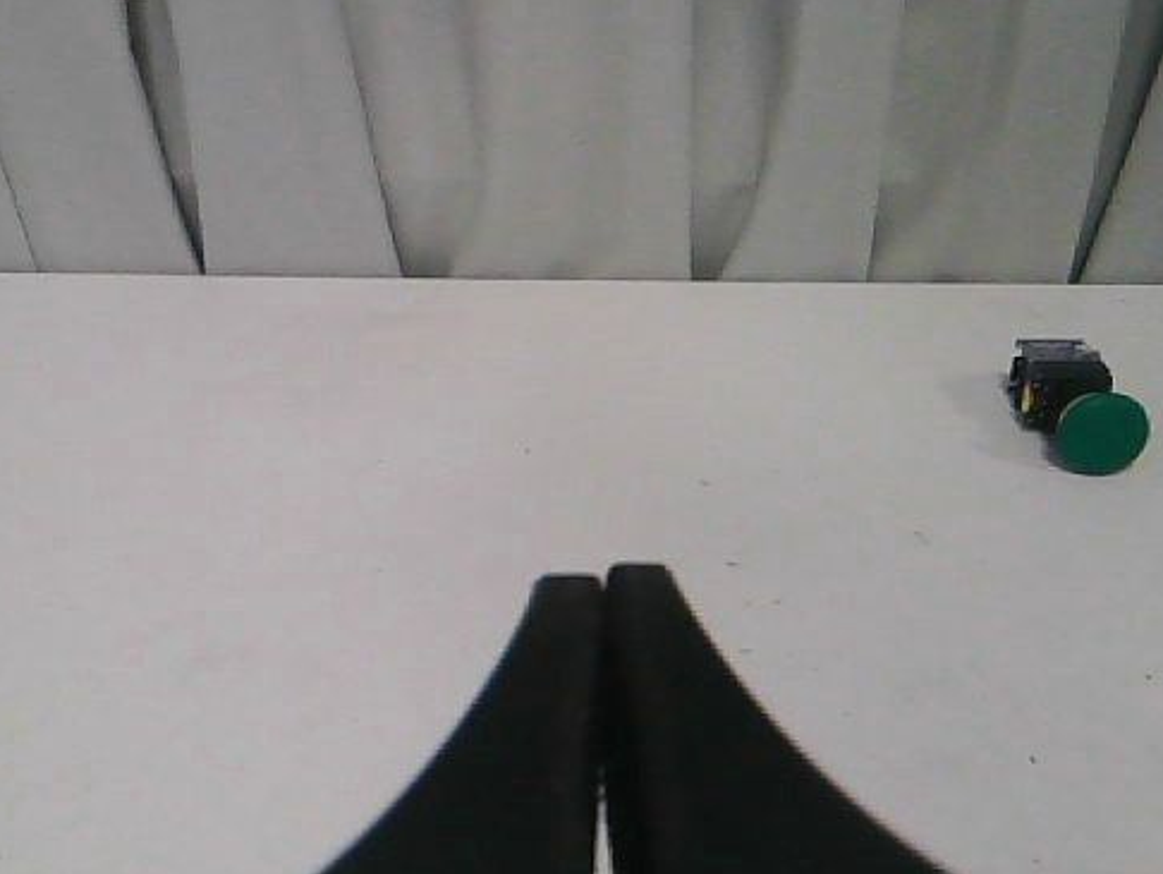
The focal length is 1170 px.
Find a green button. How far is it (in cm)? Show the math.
Location: (1101, 429)
Endpoints: (1056, 433), (1147, 433)
Span in the image = 1147 - 1056 = 91 px
Real span ~ 3.8 cm
Depth = focal length * real span / span in the image = 1170 * 3.8 / 91 = 48.9 cm
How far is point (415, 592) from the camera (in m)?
0.443
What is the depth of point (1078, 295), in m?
0.685
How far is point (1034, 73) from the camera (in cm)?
61.1
